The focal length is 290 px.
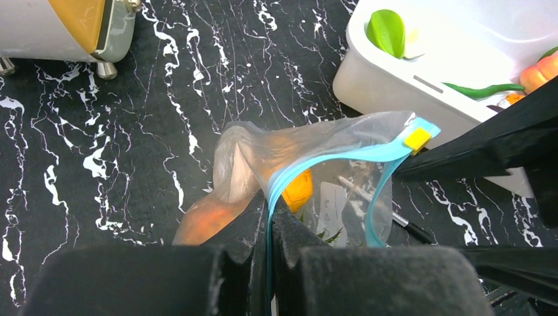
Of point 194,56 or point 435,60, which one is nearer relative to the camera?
point 194,56

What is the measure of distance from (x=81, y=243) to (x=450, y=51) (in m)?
0.659

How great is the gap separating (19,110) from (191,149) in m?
0.226

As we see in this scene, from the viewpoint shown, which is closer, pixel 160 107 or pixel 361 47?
pixel 361 47

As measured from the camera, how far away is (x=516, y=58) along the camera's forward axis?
20.54 inches

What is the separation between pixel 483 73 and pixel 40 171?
720 millimetres

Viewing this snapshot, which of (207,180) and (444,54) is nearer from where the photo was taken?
(207,180)

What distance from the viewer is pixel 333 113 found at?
44.5 cm

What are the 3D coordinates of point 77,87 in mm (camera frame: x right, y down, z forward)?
(-271, -100, 388)

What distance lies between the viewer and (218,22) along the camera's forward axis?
45.9 cm

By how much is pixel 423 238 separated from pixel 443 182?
0.100 meters

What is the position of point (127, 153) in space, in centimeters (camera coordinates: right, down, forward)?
(-19.3, -0.9, 37.4)

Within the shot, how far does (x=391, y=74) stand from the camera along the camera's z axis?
0.306 meters

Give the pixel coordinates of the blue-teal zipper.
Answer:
(342, 158)

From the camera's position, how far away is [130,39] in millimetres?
393

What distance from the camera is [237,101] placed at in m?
0.424

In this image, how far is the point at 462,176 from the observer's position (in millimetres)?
176

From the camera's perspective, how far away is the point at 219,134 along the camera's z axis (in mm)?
404
